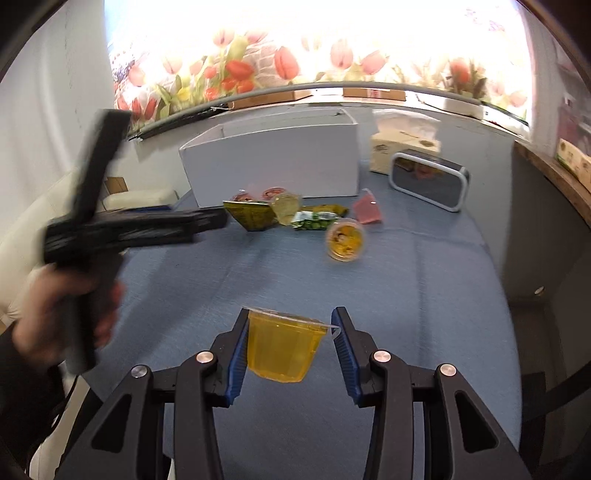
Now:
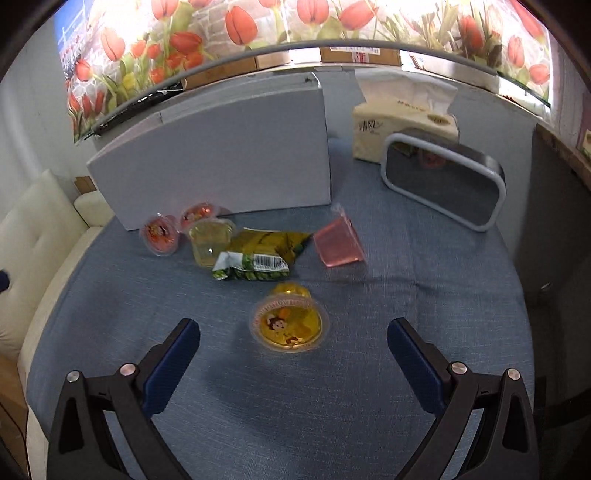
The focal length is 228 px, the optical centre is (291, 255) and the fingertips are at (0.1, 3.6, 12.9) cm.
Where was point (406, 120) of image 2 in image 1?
[405, 144]
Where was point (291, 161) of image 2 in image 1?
[336, 166]
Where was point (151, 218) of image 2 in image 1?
[238, 194]
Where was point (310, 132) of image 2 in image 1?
[349, 149]
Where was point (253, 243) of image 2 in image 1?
[316, 208]
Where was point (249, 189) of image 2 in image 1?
[307, 182]
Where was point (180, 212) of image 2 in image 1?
[261, 191]
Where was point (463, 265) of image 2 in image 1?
[442, 227]
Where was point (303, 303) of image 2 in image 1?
[355, 225]
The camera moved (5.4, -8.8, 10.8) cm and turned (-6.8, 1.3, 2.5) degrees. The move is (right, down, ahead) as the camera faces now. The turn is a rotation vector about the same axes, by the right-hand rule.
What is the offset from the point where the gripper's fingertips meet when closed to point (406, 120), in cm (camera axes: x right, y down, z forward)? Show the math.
Match in image 1: (405, 144)
Lens distortion: too large to triangulate
Estimated depth ≈ 20.5 cm
Right of the camera ≈ 13.4 cm
Down from the camera ≈ -15.7 cm
From the fingertips = (right, down, depth) - fingertips = (13.4, -15.7, 20.5) - (0.1, 3.6, 12.9) = (13.3, -19.3, 7.6) cm
Between the fingers? no
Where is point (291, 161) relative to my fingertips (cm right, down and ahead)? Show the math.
Match in image 1: (336, 166)
Lens distortion: too large to triangulate
Estimated depth ≈ 19.2 cm
Right of the camera ≈ 0.0 cm
Down from the camera ≈ -8.4 cm
From the fingertips = (right, down, depth) - fingertips = (0.0, -8.4, 19.2) - (0.1, 3.6, 12.9) = (-0.1, -12.0, 6.3) cm
Between the fingers? no
